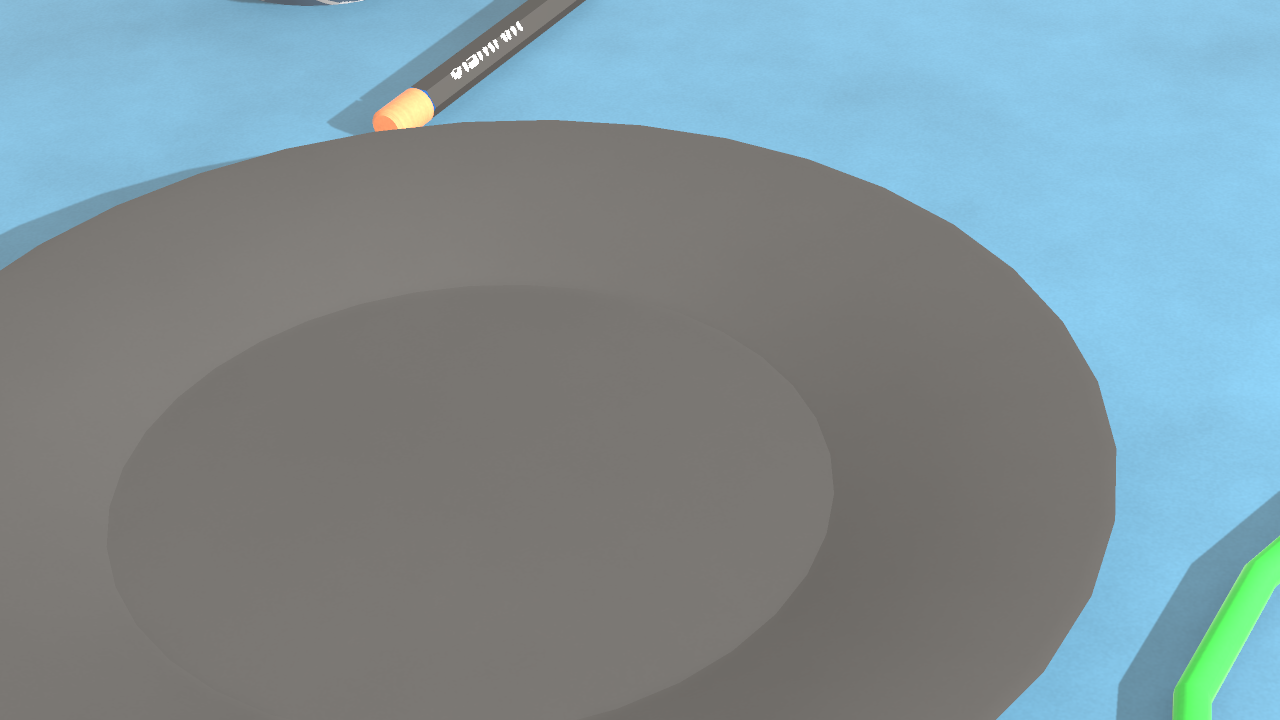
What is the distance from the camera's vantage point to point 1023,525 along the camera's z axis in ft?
1.234

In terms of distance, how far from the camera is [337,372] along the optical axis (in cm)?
44.0

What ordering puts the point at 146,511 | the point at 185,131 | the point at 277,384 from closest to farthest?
the point at 146,511, the point at 277,384, the point at 185,131

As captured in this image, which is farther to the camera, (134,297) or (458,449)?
(134,297)

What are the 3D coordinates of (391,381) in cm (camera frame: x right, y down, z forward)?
(-5.1, 0.4, 43.6)

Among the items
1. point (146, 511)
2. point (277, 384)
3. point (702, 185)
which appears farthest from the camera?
point (702, 185)

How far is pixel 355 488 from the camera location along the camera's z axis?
40.8 cm

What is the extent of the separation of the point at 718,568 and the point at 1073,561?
6.3 cm

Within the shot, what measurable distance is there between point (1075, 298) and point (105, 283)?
207 millimetres

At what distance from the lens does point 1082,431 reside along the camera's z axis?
39.4 centimetres

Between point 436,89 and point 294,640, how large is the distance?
7.76 inches

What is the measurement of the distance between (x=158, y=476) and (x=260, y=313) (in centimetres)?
5.4

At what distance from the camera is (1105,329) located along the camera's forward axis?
45.0 centimetres

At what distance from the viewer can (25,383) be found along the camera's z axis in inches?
16.82

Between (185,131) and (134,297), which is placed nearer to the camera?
(134,297)

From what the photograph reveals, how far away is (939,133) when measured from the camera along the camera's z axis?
0.521m

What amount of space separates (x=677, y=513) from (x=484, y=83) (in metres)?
0.188

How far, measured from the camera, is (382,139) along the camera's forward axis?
494mm

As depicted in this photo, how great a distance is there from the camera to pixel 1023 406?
1.327 feet

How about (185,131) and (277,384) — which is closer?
(277,384)

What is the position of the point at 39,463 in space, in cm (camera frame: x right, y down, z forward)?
(-11.5, 2.0, 41.0)

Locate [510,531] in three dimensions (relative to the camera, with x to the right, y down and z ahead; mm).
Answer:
(-24, 32, 396)

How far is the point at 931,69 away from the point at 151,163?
0.647 ft
